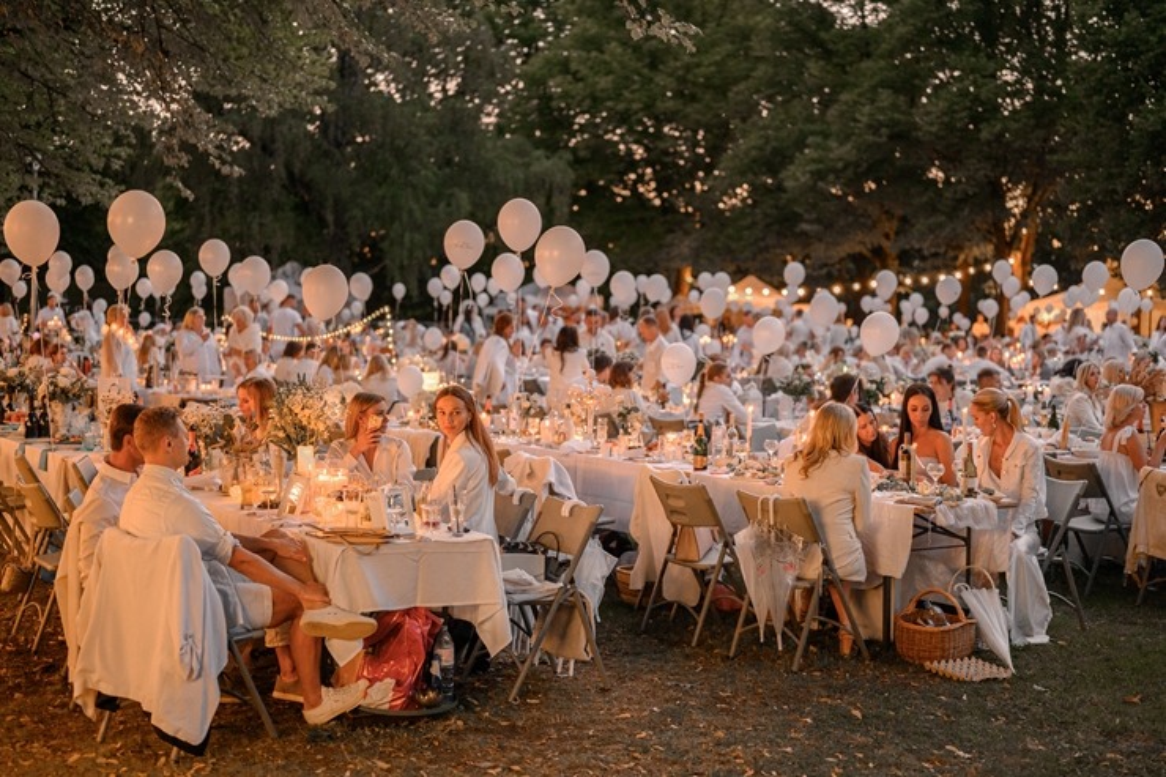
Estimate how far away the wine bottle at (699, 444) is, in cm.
915.6
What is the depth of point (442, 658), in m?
6.281
